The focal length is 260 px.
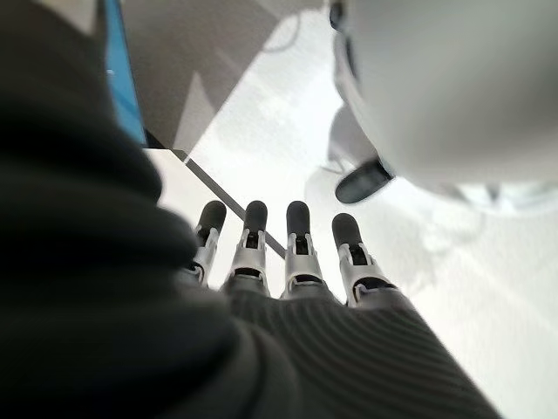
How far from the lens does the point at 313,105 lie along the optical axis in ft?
1.74

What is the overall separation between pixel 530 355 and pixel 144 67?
3.406 feet

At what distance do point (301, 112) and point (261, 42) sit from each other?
0.547ft

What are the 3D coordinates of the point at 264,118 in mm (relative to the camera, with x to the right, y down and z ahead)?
(19, -203, 570)

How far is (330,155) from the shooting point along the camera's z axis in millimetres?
535

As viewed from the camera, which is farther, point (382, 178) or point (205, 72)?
point (205, 72)

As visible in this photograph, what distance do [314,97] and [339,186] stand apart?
7.33 inches

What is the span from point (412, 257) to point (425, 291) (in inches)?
2.89

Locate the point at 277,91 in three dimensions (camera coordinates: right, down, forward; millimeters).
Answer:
(46, -252, 550)

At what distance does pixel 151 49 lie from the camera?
0.64m

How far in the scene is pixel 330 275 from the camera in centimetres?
57.6

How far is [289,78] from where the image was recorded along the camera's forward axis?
21.10 inches

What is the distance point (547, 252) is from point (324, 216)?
0.38m

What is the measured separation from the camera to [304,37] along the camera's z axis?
0.51 metres

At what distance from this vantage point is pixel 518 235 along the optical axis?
1.473 feet

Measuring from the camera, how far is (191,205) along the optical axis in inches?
19.00

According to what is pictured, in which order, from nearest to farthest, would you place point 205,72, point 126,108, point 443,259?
point 126,108, point 443,259, point 205,72

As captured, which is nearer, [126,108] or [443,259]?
[126,108]

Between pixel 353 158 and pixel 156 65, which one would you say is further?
pixel 156 65

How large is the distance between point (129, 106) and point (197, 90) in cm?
24.4

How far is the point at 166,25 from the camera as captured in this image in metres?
0.62

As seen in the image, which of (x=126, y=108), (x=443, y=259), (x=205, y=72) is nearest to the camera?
(x=126, y=108)

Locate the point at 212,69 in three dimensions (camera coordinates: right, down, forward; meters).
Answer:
(-0.099, -0.322, 0.594)
